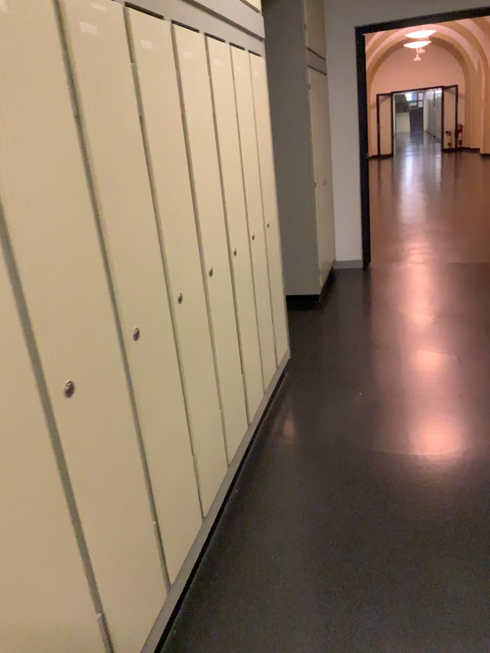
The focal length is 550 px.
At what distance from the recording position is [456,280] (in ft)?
15.8

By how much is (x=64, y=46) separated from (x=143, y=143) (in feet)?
1.22

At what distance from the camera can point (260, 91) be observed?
273 cm

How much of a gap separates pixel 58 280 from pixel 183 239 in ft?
2.30

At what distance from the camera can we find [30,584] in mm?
1009

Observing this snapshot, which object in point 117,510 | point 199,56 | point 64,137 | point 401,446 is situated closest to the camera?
point 64,137

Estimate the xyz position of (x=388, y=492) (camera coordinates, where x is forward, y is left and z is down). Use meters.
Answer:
(2.19, -0.58, 0.70)

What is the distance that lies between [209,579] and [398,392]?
1555 mm

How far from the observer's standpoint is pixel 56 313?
1.09m

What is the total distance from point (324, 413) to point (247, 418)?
1.79 feet

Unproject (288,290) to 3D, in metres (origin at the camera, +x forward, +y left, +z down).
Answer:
(4.70, -0.38, -0.25)

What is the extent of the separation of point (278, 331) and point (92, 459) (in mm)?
1953

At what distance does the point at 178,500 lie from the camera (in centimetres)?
169

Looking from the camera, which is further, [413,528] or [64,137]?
[413,528]

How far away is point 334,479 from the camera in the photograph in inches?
91.0

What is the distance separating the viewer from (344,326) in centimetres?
403

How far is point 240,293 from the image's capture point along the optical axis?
7.77 feet

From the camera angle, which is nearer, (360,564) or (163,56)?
(163,56)

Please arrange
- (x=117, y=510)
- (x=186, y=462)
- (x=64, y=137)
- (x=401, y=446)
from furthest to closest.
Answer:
(x=401, y=446), (x=186, y=462), (x=117, y=510), (x=64, y=137)

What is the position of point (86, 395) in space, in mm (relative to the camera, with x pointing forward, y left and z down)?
(1195, 344, 166)

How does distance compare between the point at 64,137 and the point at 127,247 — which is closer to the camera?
the point at 64,137

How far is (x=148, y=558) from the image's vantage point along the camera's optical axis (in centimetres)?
148

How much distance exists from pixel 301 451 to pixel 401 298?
7.76 ft
